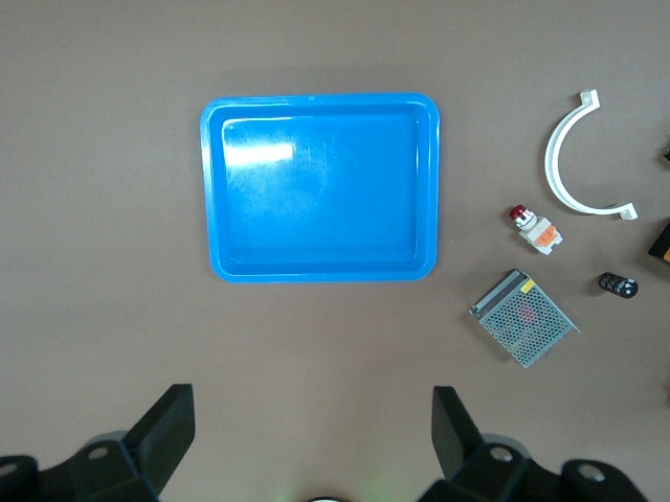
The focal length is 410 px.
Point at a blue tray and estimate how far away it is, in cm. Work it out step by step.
Location: (319, 276)
Edge pixels: (205, 190), (438, 186)
Span in the image = sqrt((438 - 205)^2 + (190 - 186)^2) = 233 px
True span: about 33.3 cm
Depth = focal length * true span / span in the image = 410 * 33.3 / 233 = 58.6 cm
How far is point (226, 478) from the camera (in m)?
0.701
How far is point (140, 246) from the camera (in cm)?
62.6
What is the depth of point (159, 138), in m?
0.596
